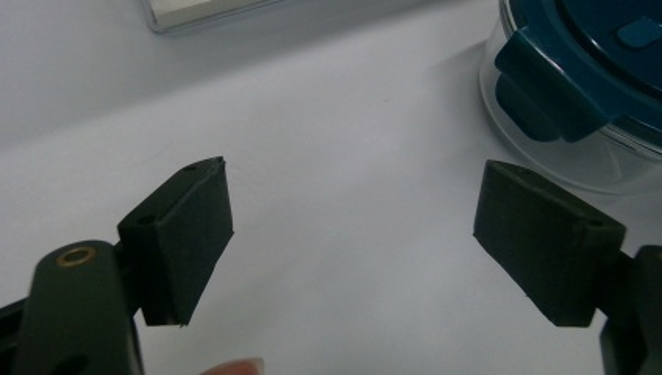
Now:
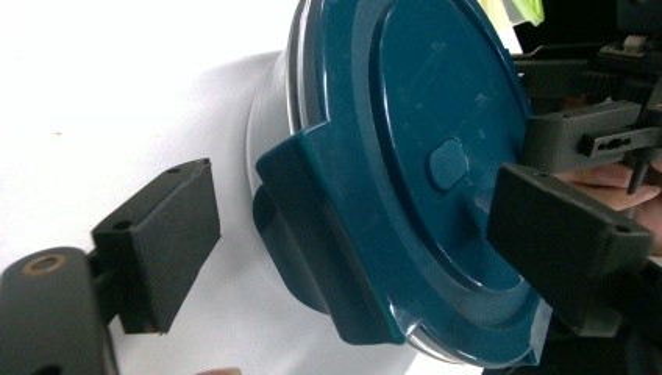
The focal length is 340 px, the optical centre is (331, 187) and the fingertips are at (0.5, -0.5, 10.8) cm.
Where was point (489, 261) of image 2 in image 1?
out of view
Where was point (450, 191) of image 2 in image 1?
[645, 48]
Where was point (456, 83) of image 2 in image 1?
out of view
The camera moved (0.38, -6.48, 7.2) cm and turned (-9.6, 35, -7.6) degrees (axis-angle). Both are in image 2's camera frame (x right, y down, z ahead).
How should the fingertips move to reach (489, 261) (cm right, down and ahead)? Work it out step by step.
In image 1: out of view, so can't triangulate
Depth by eye ≈ 9.6 cm
Right of the camera = (x - centre x) × depth / focal length = (489 - 331) × 9.6 / 340 = 4.5 cm
Down from the camera = (y - centre y) × depth / focal length = (261 - 187) × 9.6 / 340 = 2.1 cm
Offset = (right, down, depth) - fingertips = (4.5, 2.1, 9.6) - (0.5, -0.5, 10.8) = (4.0, 2.6, -1.2) cm
Between the fingers? no
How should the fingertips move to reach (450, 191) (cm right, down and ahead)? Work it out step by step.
In image 1: (645, 48)
Lens distortion: small
With the camera's turn undone = (645, 48) rotated by (9.6, -35, 7.6) degrees = (400, 49)
Shift in y = 49 - 191 = -142 px
Pixels from centre = 49 - 187 = -138 px
Depth = (focal length × move down - pixels from centre × move ahead) / shift = (340 × (-6.48) - (-138) × 7.2) / (-142) = (-2203.2 - (-993.6)) / (-142) = -1209.6 / (-142) = 8.5 cm
Right of the camera = (x - centre x) × depth / focal length = (450 - 331) × 8.5 / 340 = 3.0 cm
Down from the camera = (y - centre y) × depth / focal length = (191 - 187) × 8.5 / 340 = 0.1 cm
Offset = (right, down, depth) - fingertips = (3.0, 0.1, 8.5) - (0.5, -0.5, 10.8) = (2.5, 0.6, -2.3) cm
Between the fingers? maybe
